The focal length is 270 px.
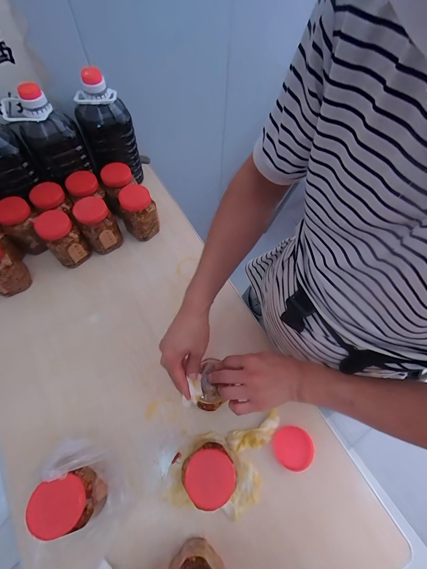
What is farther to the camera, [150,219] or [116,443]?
[150,219]

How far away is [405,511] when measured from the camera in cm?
128.1

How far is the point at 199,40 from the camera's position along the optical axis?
0.798 m

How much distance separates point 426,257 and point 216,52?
3.209 feet

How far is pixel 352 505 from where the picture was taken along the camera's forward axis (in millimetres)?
499

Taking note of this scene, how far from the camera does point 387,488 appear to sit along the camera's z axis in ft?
4.379

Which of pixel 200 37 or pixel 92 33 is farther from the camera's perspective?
pixel 200 37

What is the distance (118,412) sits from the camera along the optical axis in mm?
505

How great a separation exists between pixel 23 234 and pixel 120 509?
57.4 centimetres

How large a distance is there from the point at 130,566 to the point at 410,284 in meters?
0.564

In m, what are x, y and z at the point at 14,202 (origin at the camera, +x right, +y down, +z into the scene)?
(-0.428, -0.176, 0.598)

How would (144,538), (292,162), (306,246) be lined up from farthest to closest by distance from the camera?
1. (144,538)
2. (306,246)
3. (292,162)

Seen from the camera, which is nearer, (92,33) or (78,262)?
(92,33)

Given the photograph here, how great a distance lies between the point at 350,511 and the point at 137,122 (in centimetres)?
114.9

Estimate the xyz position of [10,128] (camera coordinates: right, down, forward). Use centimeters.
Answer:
(-42.6, -32.8, 58.6)

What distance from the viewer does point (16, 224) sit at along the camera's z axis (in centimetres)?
60.3

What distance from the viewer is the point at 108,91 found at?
2.021ft

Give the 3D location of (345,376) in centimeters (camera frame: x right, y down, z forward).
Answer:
(18.1, 12.7, 37.1)

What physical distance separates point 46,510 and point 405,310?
1.646 ft

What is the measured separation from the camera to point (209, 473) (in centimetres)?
38.5

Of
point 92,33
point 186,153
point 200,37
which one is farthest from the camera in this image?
point 186,153

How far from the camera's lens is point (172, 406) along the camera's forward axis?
530mm

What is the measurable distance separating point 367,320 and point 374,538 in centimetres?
43.0
